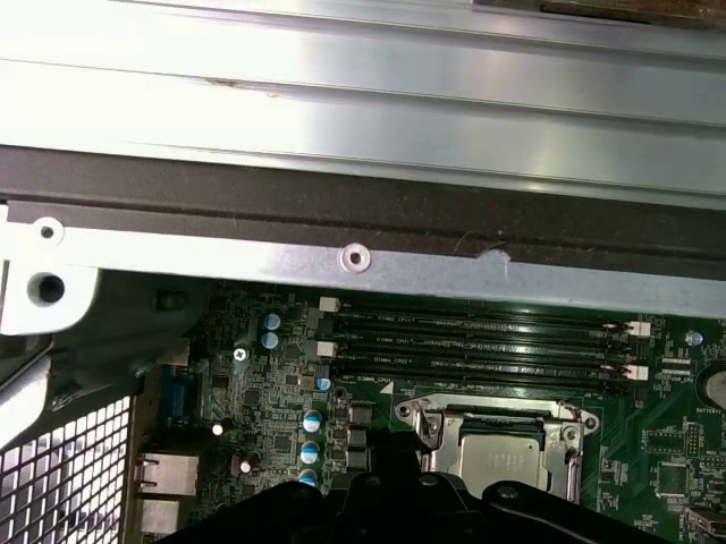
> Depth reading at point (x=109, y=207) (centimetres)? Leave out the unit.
7.2
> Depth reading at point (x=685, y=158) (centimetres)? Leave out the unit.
25.0
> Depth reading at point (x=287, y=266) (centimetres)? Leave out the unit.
7.3
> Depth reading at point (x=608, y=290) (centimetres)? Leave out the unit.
7.5
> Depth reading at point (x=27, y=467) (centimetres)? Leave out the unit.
12.2
